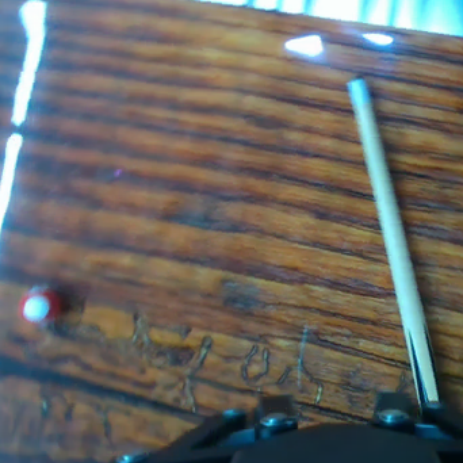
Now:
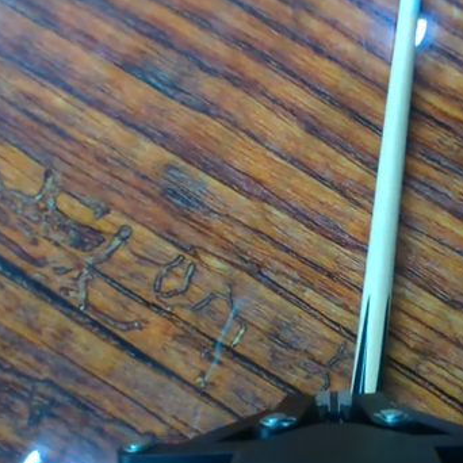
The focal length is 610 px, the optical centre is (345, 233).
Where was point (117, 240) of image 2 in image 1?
[203, 349]
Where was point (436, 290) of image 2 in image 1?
[462, 307]
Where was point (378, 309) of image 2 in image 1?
[419, 338]
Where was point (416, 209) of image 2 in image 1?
[423, 248]
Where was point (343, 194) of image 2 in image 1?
[362, 256]
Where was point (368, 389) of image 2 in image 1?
[433, 403]
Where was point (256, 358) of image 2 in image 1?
[338, 406]
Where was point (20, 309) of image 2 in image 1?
[148, 425]
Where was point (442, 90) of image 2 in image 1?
[409, 149]
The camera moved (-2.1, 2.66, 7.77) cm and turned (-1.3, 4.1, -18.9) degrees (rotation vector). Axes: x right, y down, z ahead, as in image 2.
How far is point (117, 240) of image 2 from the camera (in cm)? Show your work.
Match in image 1: (203, 349)
Lens distortion: small
With the camera's turn undone = (203, 349) rotated by (1.3, -4.1, 18.9) degrees = (129, 277)
Disparity in y = 277 - 240 = 37 px
Pixels from centre = 277 - 233 = 44 px
Depth = (focal length · move down - pixels from centre · move ahead) / disparity = (610 · 2.66 - 44 · 7.77) / 37 = (1622.6 - 341.88) / 37 = 1280.72 / 37 = 34.6 cm
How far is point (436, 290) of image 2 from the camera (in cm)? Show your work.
Match in image 1: (462, 307)
Lens distortion: small
With the camera's turn undone = (462, 307) rotated by (1.3, -4.1, 18.9) degrees = (390, 319)
Disparity in x = 390 - 436 = -46 px
Pixels from centre = 390 - 345 = 45 px
Depth = (focal length · move right - pixels from centre · move ahead) / disparity = (610 · (-2.1) - 45 · 7.77) / (-46) = (-1281 - 349.65) / (-46) = -1630.65 / (-46) = 35.4 cm
